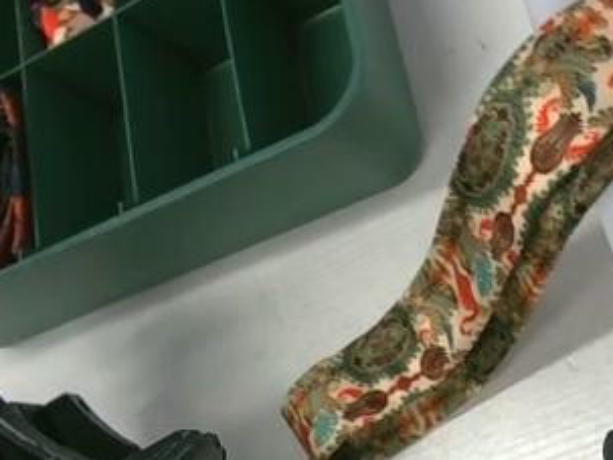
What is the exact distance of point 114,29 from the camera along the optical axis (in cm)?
40.2

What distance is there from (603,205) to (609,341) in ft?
0.35

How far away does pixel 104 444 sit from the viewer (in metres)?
0.35

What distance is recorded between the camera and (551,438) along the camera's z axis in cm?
30.5

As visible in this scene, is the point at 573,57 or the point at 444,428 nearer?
the point at 573,57

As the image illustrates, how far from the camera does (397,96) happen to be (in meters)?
0.35

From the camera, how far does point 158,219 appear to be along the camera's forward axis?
1.140 feet

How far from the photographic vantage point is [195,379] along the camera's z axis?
15.94 inches

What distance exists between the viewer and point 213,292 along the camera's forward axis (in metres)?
0.41

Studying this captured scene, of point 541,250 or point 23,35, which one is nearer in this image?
point 541,250

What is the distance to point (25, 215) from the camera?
394mm

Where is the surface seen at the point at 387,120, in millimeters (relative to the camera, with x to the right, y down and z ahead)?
(34, -45, 334)

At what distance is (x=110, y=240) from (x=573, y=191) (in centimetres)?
20.8

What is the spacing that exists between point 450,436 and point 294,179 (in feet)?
0.41

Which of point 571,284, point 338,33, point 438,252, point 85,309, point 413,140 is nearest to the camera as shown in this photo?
point 438,252

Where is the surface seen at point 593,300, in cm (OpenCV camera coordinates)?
(11.7, 2.8, 31.3)

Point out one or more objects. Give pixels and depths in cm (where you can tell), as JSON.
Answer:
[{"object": "green tray", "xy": [359, 96], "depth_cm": 30.4}, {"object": "tie", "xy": [478, 264]}]

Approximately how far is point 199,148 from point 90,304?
0.10 metres
